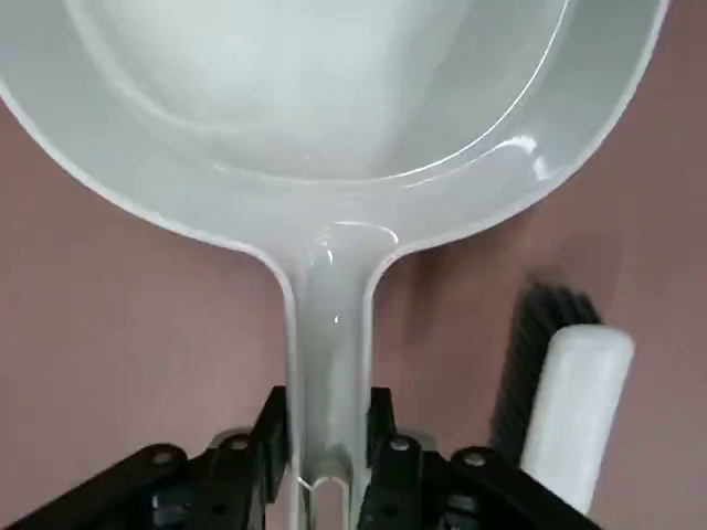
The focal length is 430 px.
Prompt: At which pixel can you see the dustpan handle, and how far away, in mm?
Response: 329,366, 142 millimetres

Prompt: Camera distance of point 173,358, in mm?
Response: Approximately 250 millimetres.

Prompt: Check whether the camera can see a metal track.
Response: Nope.

